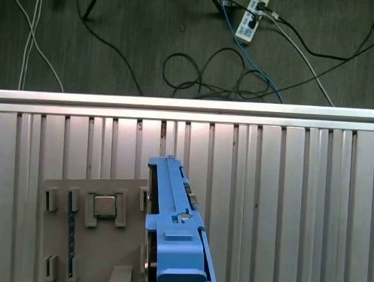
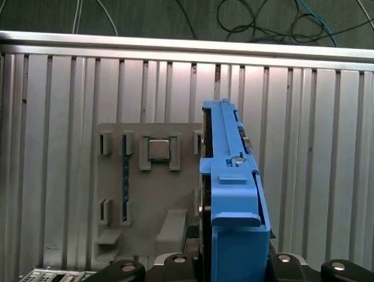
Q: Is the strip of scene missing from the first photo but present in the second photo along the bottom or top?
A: Bottom
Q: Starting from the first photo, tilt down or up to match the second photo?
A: Down
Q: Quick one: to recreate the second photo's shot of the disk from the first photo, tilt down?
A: Yes
